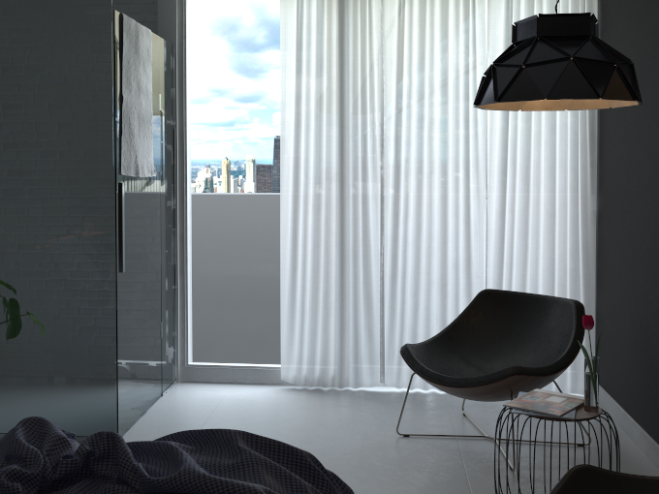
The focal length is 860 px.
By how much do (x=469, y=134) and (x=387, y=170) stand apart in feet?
1.72

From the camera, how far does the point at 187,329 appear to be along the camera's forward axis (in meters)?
5.35

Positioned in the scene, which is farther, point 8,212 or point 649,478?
point 8,212

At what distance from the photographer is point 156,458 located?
2218 millimetres

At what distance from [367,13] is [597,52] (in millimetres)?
2269

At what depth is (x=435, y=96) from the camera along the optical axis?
16.7ft

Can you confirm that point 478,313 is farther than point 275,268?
No

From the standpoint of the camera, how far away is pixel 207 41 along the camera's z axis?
5227 millimetres

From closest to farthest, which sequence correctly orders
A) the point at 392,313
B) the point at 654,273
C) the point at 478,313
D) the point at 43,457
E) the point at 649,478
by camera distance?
the point at 43,457 < the point at 649,478 < the point at 654,273 < the point at 478,313 < the point at 392,313

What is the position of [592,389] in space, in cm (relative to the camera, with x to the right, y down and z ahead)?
(96, 52, 324)

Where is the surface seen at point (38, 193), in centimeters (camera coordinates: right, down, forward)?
(-142, -26, 410)

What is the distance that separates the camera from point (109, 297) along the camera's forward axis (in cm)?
413

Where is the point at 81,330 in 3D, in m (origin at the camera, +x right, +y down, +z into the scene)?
(-1.21, 0.41, 4.15)

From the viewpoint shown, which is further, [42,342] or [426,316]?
[426,316]

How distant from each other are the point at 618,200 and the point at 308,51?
1.93 meters

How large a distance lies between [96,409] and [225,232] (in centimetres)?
153

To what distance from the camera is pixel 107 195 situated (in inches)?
161

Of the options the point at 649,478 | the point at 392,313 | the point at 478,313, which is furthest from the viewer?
the point at 392,313

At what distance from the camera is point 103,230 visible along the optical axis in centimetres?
409

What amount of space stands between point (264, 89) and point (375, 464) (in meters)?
2.42

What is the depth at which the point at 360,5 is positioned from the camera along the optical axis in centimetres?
500

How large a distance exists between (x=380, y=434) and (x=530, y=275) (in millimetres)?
1421

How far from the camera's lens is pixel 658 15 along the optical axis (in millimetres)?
3905
